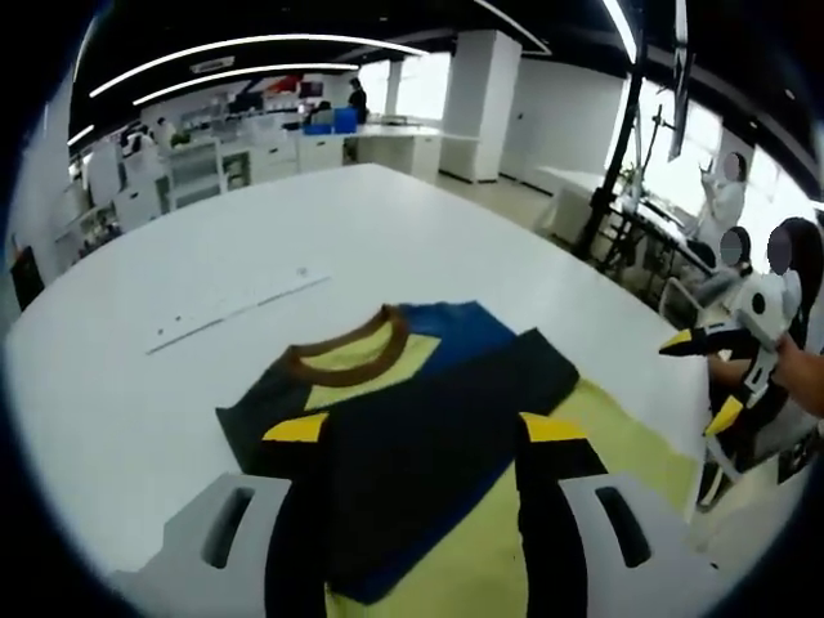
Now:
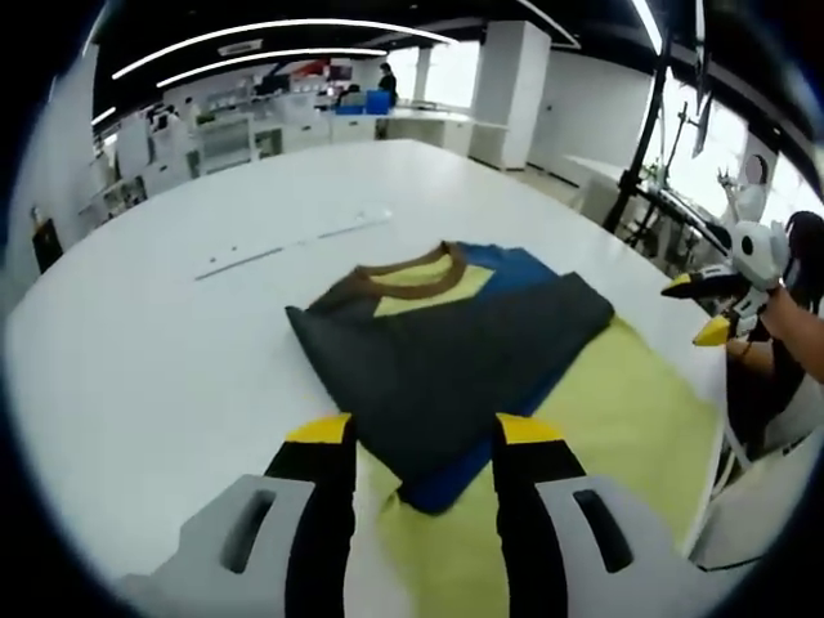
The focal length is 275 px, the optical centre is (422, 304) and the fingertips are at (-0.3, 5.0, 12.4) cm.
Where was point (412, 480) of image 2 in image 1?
[348, 577]
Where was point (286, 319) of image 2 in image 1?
[217, 421]
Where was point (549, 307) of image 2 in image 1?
[503, 378]
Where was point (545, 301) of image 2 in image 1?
[499, 372]
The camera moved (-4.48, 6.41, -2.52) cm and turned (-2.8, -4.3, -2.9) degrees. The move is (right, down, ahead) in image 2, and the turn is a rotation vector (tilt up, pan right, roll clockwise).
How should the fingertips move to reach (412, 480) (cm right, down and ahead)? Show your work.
In image 1: (348, 577)
Lens distortion: too large to triangulate
Depth ≈ 14.0 cm
Right of the camera ≈ -0.6 cm
Down from the camera ≈ 10.6 cm
From the fingertips = (right, down, depth) - fingertips = (-0.6, 10.6, 14.0) - (-0.3, 5.0, 12.4) = (-0.3, 5.6, 1.6) cm
Would closing now pinch that exact spot? no
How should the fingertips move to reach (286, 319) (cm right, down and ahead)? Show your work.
In image 1: (217, 421)
Lens distortion: too large to triangulate
Depth ≈ 23.3 cm
Right of the camera ≈ -12.7 cm
Down from the camera ≈ 1.4 cm
From the fingertips = (right, down, depth) - fingertips = (-12.7, 1.4, 23.3) - (-0.3, 5.0, 12.4) = (-12.4, -3.6, 10.9) cm
Would closing now pinch that exact spot? no
